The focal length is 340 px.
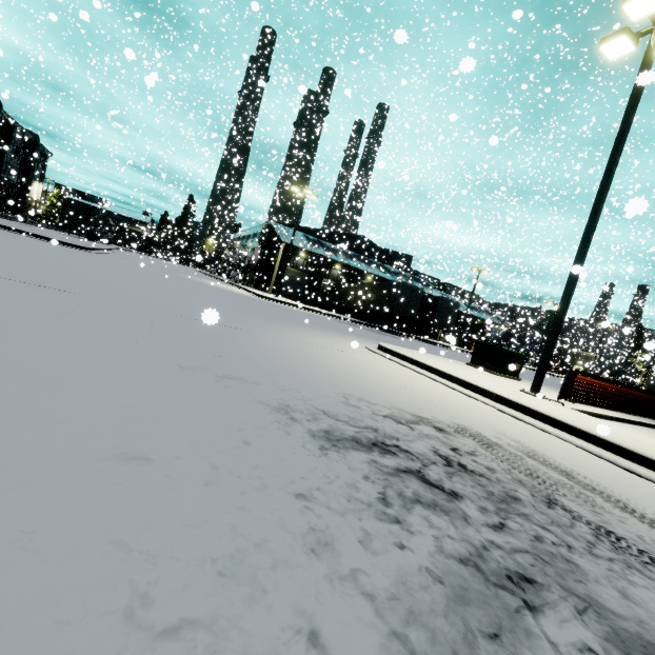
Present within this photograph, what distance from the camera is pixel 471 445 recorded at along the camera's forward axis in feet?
12.7

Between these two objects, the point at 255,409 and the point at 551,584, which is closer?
the point at 551,584

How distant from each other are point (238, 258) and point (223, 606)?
5362cm

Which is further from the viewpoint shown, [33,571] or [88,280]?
[88,280]

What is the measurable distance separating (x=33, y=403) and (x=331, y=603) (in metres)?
2.18

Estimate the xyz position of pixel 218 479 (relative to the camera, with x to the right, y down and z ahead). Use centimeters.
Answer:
(-62, 87, 193)

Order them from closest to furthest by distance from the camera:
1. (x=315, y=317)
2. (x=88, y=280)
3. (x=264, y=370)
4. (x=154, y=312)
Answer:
(x=264, y=370) → (x=154, y=312) → (x=88, y=280) → (x=315, y=317)

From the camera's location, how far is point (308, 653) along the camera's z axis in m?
1.12

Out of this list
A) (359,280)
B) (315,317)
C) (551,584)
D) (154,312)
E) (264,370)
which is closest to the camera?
(551,584)

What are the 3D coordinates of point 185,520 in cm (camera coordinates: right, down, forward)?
(-65, 89, 154)

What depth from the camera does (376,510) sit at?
6.73 ft

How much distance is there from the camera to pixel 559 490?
10.8ft

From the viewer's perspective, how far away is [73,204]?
3641 cm

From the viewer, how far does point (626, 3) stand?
8.14m

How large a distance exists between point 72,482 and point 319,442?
1.67 meters

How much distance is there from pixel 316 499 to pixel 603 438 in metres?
5.88

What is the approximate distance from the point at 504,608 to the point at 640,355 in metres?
90.1

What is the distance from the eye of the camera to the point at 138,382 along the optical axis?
2993 millimetres

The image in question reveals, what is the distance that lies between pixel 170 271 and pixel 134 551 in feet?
96.9

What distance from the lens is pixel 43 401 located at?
7.32 feet

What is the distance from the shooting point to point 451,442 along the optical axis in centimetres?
381

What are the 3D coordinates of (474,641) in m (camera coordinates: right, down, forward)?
(0.59, 1.26, 1.33)

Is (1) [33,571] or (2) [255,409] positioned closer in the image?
(1) [33,571]
